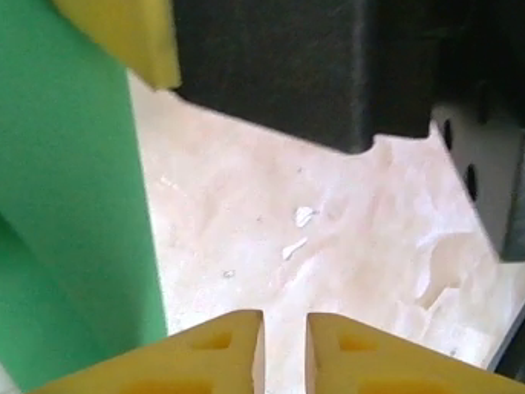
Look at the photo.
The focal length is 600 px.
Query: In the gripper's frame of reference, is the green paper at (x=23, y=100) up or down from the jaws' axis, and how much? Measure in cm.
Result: up by 2.4
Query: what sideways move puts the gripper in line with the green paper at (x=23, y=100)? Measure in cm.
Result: left by 5.2
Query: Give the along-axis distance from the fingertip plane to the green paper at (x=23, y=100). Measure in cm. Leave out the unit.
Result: 3.9
